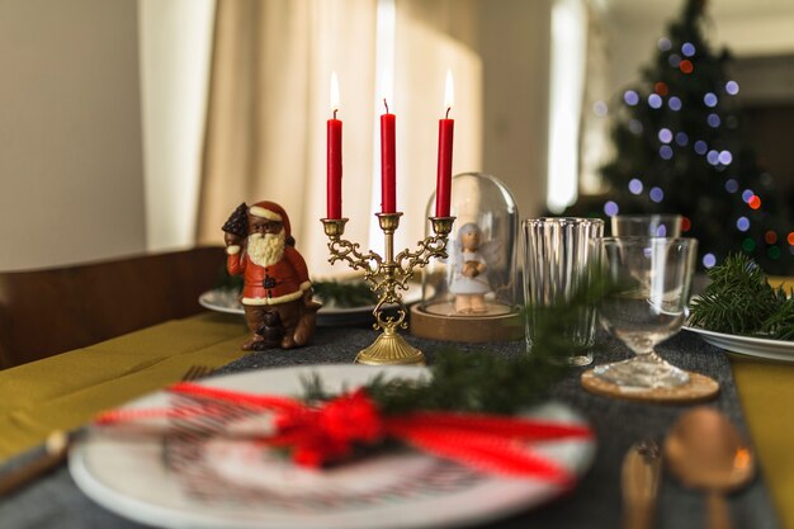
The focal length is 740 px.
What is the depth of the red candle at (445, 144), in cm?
87.8
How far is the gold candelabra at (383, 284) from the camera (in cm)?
87.4
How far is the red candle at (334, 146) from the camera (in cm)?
85.8
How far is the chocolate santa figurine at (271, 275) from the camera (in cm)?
92.4
